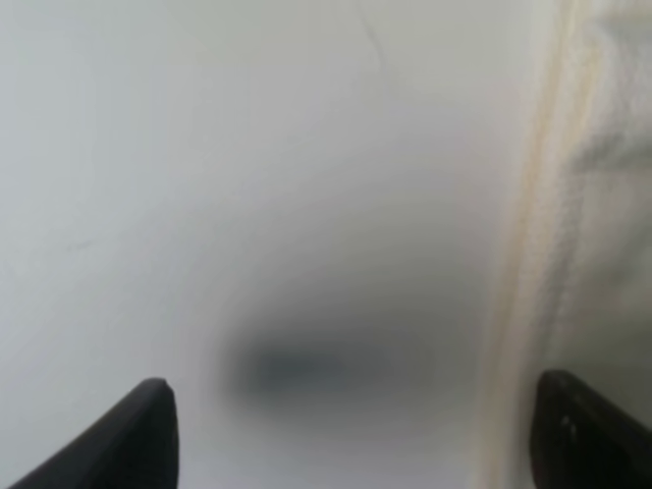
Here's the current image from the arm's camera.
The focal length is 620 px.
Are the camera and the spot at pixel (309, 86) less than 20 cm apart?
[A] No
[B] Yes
B
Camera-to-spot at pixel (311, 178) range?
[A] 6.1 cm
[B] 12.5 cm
B
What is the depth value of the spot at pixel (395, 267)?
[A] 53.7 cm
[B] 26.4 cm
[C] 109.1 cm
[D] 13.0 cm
D
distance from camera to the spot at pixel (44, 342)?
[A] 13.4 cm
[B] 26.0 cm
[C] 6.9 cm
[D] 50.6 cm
A
